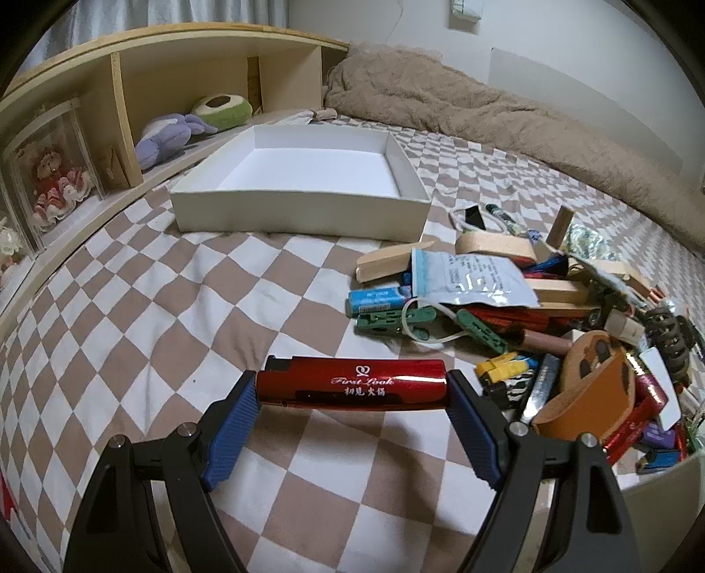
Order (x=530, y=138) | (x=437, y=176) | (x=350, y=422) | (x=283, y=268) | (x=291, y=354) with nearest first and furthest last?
(x=350, y=422)
(x=291, y=354)
(x=283, y=268)
(x=437, y=176)
(x=530, y=138)

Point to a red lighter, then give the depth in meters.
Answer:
(352,384), 0.103 meters

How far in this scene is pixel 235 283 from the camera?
20.0 centimetres

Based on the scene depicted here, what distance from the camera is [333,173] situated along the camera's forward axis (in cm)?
37.9

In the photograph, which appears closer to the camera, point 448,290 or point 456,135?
point 448,290

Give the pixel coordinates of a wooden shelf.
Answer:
(132, 110)

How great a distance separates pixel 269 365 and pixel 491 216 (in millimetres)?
358

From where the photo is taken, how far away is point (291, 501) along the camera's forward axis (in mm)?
103

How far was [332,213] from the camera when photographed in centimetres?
24.2

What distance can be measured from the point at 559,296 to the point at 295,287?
0.217 meters

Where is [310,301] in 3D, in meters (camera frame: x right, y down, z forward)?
(-0.029, 0.000, 0.199)

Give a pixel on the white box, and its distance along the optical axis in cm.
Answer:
[300,212], 24.1 cm

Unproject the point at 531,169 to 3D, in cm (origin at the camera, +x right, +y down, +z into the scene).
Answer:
(48.7, -35.5, 53.8)

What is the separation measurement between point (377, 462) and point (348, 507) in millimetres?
29

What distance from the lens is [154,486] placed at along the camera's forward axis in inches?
3.50

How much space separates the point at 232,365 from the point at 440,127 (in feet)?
2.768

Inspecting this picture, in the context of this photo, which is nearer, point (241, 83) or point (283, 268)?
point (283, 268)

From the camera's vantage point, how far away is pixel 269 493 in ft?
0.342

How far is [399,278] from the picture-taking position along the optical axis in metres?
0.229

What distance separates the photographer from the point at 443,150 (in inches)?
21.29
